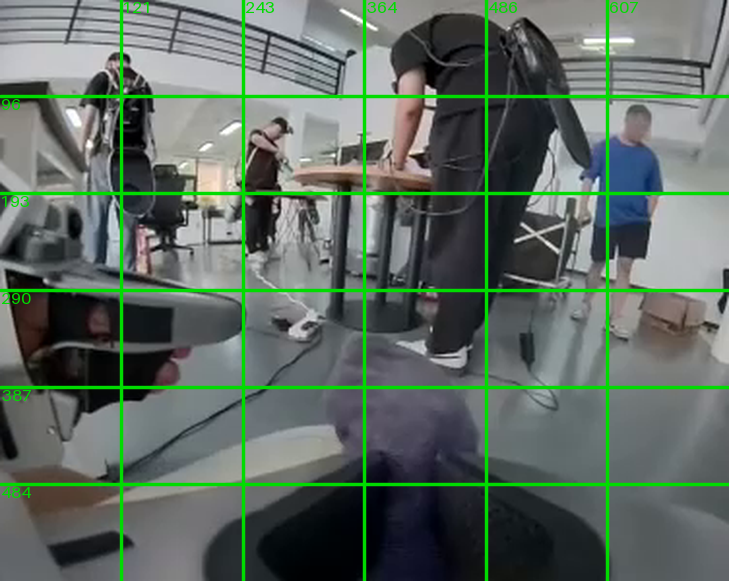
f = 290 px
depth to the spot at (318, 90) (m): 4.96
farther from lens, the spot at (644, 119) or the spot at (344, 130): spot at (344, 130)
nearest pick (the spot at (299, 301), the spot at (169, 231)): spot at (299, 301)
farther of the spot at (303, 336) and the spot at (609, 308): spot at (609, 308)
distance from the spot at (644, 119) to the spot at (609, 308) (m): 1.82
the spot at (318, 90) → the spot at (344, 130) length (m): 0.99
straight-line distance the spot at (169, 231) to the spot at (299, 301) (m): 2.89
